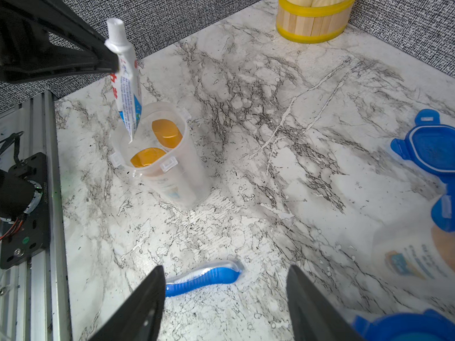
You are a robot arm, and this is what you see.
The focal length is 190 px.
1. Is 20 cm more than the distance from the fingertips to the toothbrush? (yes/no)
Yes.
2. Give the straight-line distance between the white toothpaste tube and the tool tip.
15.1 cm.
